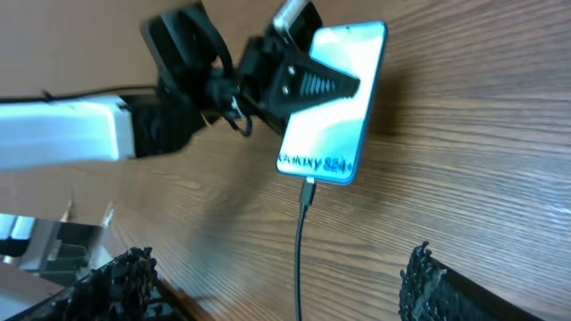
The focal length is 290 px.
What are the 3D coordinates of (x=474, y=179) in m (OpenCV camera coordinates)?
(0.170, 0.018, 0.255)

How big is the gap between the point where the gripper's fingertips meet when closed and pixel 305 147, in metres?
0.17

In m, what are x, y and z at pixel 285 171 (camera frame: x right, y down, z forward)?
(0.002, 0.011, 0.260)

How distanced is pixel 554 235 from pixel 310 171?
186 mm

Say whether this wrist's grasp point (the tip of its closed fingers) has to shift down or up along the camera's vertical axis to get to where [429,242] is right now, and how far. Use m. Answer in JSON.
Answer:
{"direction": "down", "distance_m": 0.042}

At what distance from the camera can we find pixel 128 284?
0.08 metres

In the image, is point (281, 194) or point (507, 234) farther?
point (281, 194)

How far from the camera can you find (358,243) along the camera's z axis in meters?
0.31

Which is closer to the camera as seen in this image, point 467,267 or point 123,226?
point 467,267

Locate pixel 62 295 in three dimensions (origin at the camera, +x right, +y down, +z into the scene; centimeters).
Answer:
(-4.8, 3.0, 6.3)

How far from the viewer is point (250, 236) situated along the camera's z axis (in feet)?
1.42

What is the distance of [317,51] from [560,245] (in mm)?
252

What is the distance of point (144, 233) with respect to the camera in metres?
0.69

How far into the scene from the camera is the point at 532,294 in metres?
0.21

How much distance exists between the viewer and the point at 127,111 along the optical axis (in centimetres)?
27.3

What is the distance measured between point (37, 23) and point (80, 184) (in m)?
0.45

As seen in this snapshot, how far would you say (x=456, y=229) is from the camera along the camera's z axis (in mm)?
254

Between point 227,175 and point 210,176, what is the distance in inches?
2.31

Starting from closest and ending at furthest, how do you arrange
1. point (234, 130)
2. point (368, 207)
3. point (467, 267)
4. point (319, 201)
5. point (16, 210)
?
point (467, 267) → point (368, 207) → point (319, 201) → point (234, 130) → point (16, 210)

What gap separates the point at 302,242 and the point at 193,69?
0.787 feet

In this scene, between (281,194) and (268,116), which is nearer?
(268,116)

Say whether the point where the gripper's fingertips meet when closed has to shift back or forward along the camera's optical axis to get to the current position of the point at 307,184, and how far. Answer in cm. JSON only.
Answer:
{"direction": "forward", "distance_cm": 15.7}

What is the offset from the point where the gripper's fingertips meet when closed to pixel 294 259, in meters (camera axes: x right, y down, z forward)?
(0.015, 0.092, 0.269)

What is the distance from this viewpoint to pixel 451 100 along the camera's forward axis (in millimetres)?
287

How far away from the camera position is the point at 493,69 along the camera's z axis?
0.27 metres

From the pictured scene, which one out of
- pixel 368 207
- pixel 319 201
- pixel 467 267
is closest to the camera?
pixel 467 267

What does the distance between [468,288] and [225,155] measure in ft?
1.63
